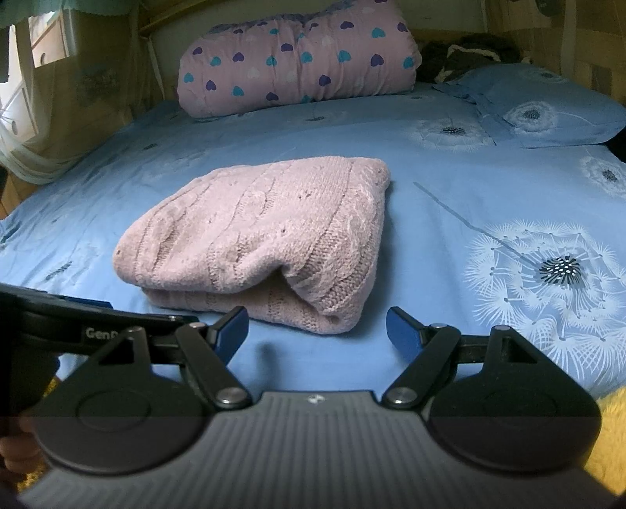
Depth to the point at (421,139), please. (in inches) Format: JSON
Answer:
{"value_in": 18.0}
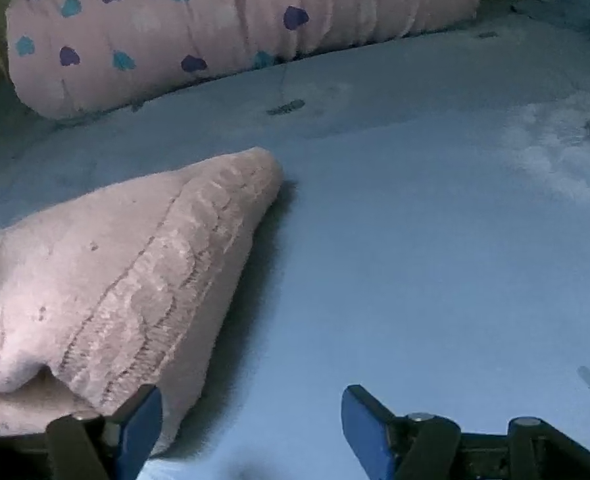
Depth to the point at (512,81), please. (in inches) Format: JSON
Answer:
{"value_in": 18.8}
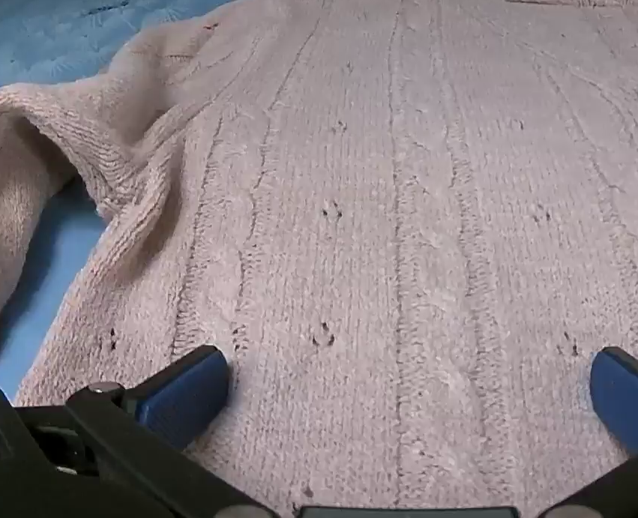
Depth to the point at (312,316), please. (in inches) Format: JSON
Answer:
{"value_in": 6.3}
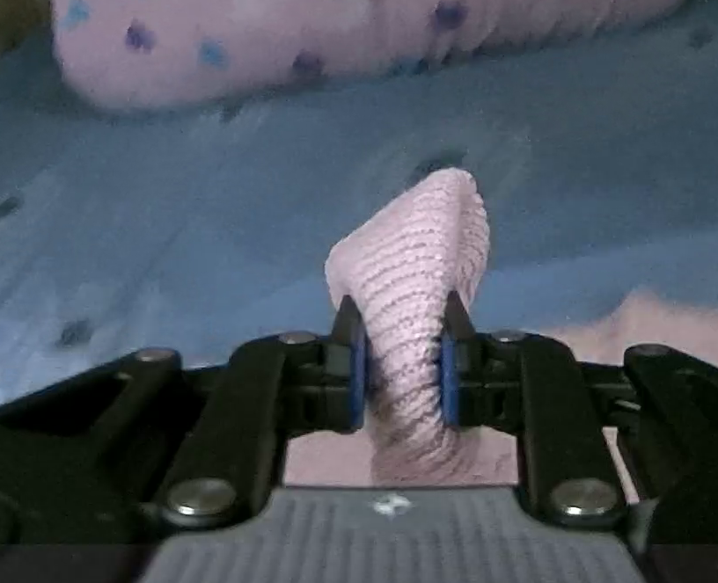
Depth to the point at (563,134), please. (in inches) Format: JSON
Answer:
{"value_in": 22.7}
